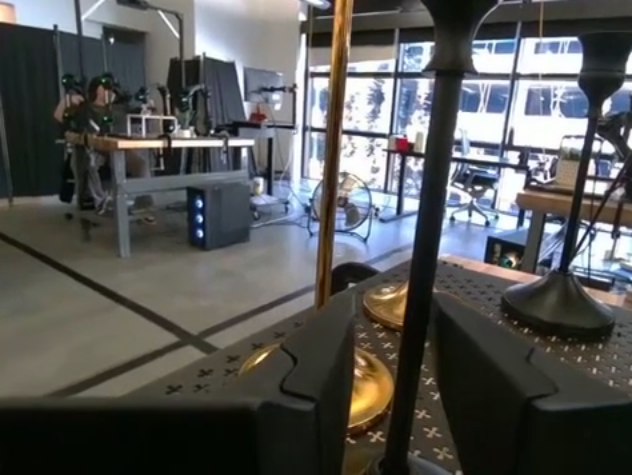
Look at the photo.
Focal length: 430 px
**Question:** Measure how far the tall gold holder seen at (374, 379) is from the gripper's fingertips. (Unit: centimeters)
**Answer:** 9.6 centimeters

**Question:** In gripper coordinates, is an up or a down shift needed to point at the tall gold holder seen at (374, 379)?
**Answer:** down

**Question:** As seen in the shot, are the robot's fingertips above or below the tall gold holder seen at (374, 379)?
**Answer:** above

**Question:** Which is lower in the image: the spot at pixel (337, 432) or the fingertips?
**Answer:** the spot at pixel (337, 432)

